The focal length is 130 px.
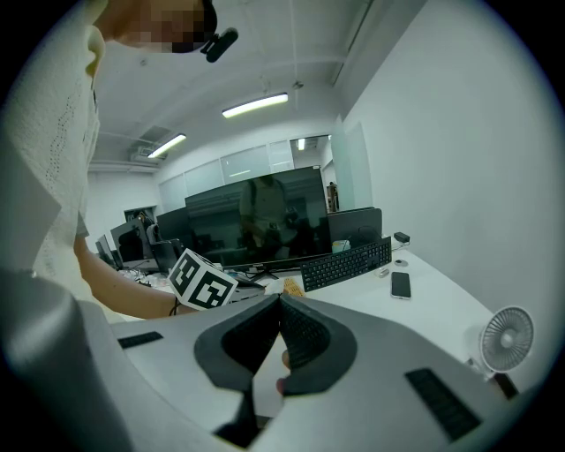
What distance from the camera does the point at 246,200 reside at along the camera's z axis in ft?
1.679

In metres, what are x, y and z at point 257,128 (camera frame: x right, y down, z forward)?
(-0.552, -2.205, 2.526)

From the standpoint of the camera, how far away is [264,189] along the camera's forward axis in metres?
0.501

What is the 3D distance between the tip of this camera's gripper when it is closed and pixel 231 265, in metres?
0.508

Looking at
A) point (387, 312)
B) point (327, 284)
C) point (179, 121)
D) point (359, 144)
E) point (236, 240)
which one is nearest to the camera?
point (387, 312)

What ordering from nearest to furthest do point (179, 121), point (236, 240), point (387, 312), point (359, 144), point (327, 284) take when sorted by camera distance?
point (387, 312), point (327, 284), point (236, 240), point (359, 144), point (179, 121)

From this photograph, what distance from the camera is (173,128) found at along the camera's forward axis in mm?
2305

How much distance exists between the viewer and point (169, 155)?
2731 mm

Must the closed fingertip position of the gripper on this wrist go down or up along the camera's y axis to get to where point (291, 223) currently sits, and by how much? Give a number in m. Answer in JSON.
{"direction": "up", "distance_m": 0.068}

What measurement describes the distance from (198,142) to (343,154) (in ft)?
10.838

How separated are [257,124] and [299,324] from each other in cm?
342.7

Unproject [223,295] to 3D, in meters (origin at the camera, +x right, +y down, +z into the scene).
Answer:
(-0.087, 0.100, 0.177)

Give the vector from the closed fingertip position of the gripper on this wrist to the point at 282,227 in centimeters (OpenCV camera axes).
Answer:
(0.9, -5.5, 40.5)

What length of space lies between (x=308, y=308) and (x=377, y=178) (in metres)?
2.181

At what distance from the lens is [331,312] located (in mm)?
72

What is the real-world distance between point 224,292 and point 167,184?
172.45 inches

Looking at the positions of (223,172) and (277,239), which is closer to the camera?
(277,239)

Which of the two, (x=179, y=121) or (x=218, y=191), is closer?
(x=218, y=191)

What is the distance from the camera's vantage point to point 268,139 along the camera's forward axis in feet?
8.490

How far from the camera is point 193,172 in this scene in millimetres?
2853

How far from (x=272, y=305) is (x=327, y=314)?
1.67 inches

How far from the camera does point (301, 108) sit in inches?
92.15

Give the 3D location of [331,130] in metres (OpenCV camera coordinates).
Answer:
(1.073, -2.133, 2.428)

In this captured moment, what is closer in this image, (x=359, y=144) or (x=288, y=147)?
(x=359, y=144)

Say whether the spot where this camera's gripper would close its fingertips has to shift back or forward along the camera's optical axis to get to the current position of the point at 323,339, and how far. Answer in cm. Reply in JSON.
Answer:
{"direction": "back", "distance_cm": 4.9}

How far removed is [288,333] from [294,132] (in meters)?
3.252

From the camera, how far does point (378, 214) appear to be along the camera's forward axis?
1.790 ft
